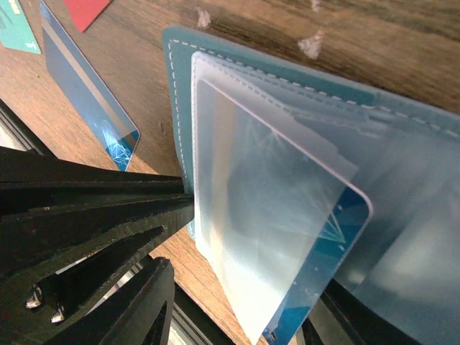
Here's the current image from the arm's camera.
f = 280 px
Prompt: left or right to line up w/ the blue card at pixel (108, 120)?
Response: Left

Prompt: What's the depth of the blue card at pixel (108, 120) in this frame? Don't use digits.
Response: Fifteen centimetres

Prompt: how far left right up down to get on the teal-blue card at pixel (16, 35)
Don't use digits.
Response: Left by fifteen centimetres, then up by eight centimetres

Prompt: How far should the fingers shift up or down, in the wrist frame, to be in line with the blue card at pixel (108, 120)? Don't use digits.
Response: Up by three centimetres

